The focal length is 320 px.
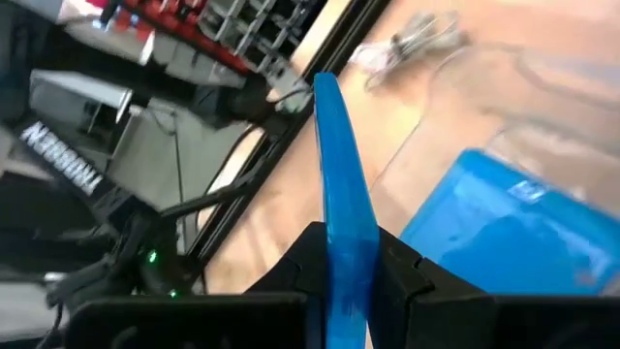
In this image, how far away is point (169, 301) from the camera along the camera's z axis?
3.6 centimetres

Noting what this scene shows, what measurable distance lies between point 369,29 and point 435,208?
327 mm

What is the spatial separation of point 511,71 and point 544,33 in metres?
0.041

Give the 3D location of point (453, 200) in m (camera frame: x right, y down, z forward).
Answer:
(0.123, 0.021, 0.275)

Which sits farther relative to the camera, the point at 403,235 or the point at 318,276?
the point at 403,235

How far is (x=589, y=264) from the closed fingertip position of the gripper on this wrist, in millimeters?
190

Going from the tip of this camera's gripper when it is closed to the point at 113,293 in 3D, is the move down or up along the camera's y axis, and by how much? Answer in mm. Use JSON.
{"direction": "down", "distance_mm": 125}

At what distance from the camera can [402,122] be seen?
15.28 inches

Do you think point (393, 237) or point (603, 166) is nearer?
point (393, 237)

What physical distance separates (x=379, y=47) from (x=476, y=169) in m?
0.225

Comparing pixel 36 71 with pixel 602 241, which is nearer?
pixel 602 241

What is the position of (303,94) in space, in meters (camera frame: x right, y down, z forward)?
(-0.016, -0.140, 0.542)

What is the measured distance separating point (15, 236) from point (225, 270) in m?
2.238

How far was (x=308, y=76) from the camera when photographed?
56.0 centimetres

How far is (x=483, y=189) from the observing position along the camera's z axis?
0.260 m

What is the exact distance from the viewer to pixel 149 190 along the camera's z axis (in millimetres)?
3858

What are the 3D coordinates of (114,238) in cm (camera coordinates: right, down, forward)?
(-24.3, 7.7, 38.5)

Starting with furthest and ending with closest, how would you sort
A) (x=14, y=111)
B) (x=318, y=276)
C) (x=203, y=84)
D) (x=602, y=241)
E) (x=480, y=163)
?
(x=203, y=84) → (x=14, y=111) → (x=480, y=163) → (x=602, y=241) → (x=318, y=276)

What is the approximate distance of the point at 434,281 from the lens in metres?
0.064

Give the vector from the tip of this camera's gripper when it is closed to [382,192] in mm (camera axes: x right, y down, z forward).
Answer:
(72, 1, 272)

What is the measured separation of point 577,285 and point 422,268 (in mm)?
198

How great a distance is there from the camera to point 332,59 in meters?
0.519

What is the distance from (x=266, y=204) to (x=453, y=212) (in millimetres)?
360

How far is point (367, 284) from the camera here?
0.081 m

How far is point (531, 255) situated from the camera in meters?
0.223

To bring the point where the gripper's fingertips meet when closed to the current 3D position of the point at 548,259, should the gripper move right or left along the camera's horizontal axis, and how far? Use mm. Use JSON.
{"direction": "right", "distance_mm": 150}

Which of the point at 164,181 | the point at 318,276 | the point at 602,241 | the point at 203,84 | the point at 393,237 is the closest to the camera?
the point at 318,276
